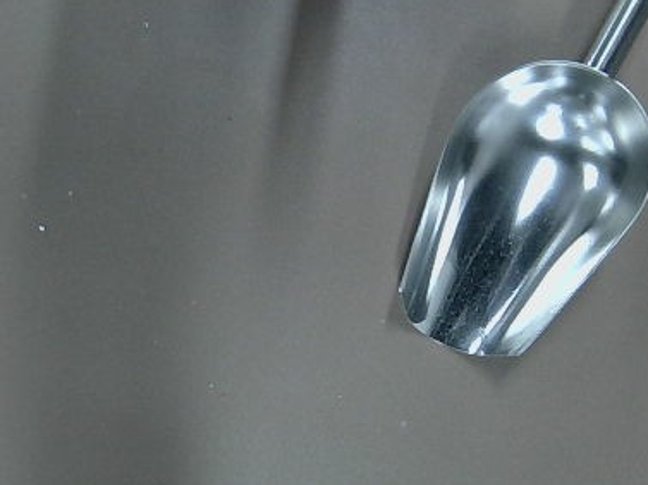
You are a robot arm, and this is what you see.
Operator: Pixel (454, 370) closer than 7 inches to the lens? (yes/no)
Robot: no
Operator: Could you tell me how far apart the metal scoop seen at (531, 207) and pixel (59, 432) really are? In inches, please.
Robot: 10.4
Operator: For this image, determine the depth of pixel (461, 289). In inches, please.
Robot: 16.0
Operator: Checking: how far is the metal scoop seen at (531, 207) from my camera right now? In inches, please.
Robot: 15.7
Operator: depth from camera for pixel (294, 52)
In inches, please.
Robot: 16.6
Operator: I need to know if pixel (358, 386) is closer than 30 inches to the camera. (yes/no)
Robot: yes
